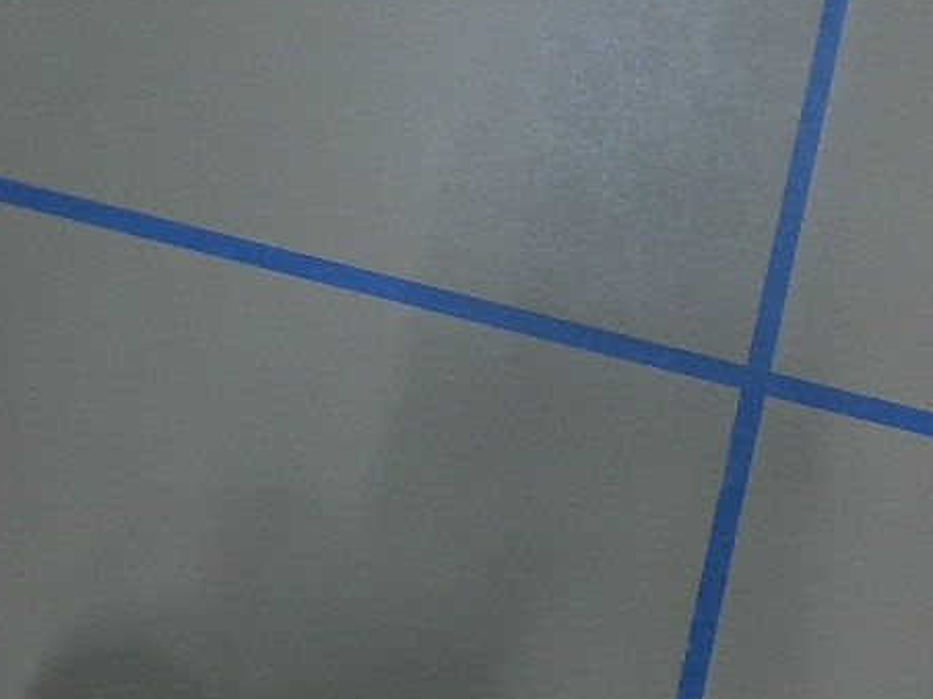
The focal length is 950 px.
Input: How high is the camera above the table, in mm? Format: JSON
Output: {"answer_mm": 374}
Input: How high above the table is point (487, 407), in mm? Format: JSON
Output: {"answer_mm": 0}
